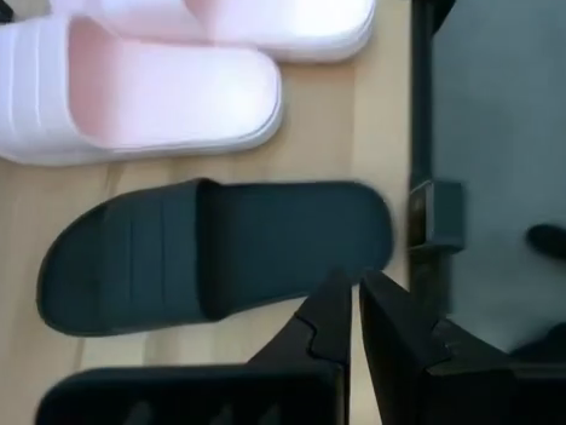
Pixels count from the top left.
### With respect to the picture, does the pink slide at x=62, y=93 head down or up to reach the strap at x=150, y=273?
down

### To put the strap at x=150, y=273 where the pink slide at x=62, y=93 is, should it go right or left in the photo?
left

